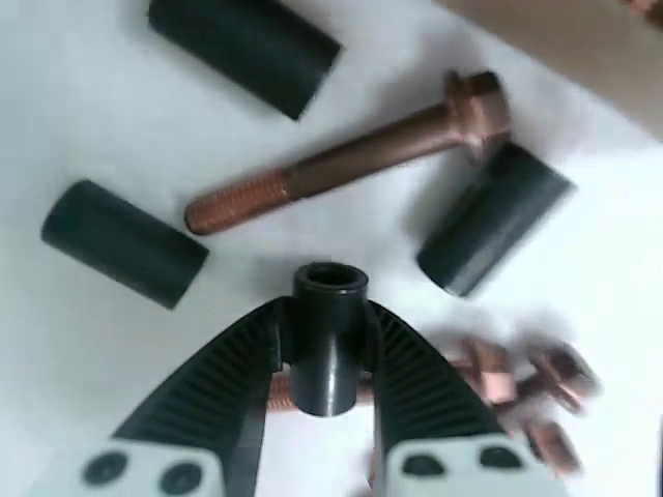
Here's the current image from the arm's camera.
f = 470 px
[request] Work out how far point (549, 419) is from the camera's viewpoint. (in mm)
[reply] The depth is 141 millimeters.
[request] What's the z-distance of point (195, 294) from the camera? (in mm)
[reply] Maybe 129 millimeters.
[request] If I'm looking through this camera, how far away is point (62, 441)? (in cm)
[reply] Looks like 15.3 centimeters.
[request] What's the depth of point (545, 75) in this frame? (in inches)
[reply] About 4.2 inches.
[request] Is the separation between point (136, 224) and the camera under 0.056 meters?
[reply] nope
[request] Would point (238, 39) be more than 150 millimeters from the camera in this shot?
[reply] nope
